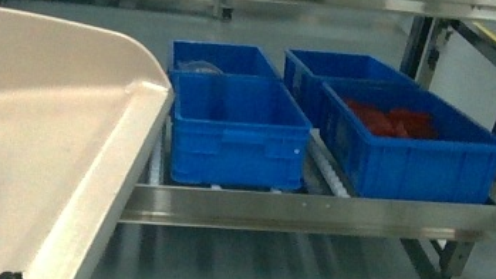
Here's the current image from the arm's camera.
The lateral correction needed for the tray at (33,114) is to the left.
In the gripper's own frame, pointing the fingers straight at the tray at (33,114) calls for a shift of 4.1 in to the left and 2.8 in down.
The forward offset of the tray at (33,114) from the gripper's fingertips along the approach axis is 7.9 in.
